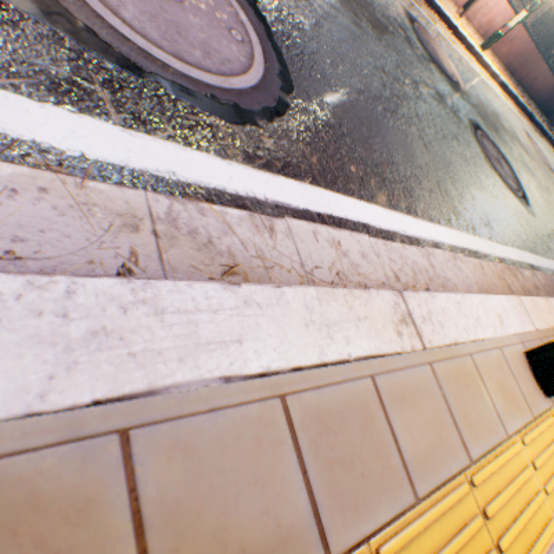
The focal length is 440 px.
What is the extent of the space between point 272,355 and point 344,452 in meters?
0.28

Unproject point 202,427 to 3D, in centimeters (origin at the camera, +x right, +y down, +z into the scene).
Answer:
(-13, 27, 83)

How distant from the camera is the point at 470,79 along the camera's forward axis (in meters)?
7.54

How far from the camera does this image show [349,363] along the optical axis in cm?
118

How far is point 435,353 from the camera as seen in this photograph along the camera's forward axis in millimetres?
1510

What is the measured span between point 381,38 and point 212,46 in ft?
9.79

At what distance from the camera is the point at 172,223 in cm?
129

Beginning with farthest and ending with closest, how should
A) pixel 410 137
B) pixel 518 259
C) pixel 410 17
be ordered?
pixel 410 17
pixel 518 259
pixel 410 137

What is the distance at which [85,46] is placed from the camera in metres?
1.41

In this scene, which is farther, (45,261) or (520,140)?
(520,140)

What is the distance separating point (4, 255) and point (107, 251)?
0.67ft

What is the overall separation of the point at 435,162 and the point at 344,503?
3.07 m

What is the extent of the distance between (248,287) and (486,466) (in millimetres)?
979

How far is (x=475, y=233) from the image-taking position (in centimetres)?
325

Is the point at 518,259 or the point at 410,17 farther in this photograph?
the point at 410,17

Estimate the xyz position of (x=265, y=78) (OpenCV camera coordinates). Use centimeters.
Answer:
(-5, -96, 211)

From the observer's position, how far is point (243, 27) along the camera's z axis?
2218 mm

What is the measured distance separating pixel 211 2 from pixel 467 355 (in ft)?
6.50

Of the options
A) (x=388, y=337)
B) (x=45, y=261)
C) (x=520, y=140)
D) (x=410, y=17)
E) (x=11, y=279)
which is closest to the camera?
(x=11, y=279)

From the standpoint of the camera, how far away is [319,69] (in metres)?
2.65

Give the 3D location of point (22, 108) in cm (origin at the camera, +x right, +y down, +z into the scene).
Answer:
(-61, -42, 117)

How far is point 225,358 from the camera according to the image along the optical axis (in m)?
0.93

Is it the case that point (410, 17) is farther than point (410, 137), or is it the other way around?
point (410, 17)
